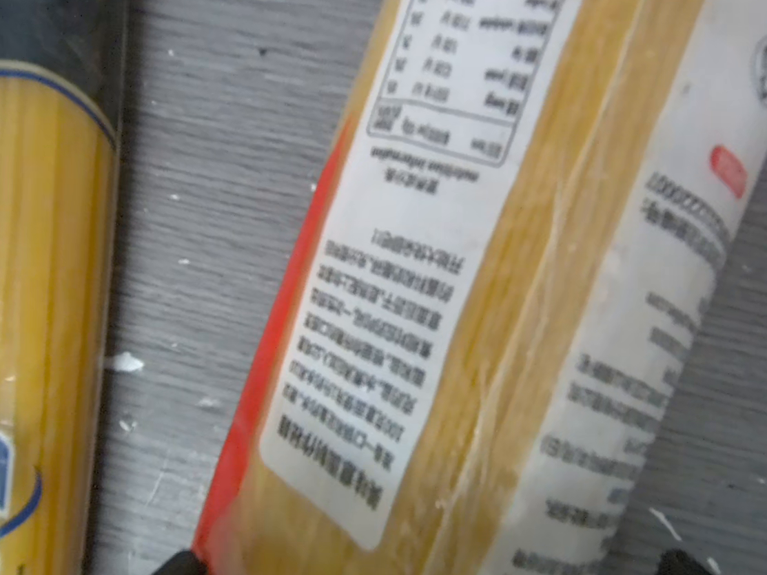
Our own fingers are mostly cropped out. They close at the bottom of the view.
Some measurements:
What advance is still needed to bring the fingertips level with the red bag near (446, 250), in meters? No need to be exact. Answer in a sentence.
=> The forward offset of the red bag near (446, 250) from the gripper's fingertips along the gripper's pointing direction is 0.01 m.
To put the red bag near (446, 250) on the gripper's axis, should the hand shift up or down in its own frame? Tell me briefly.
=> You'd move up.
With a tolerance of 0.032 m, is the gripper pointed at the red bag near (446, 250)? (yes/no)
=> no
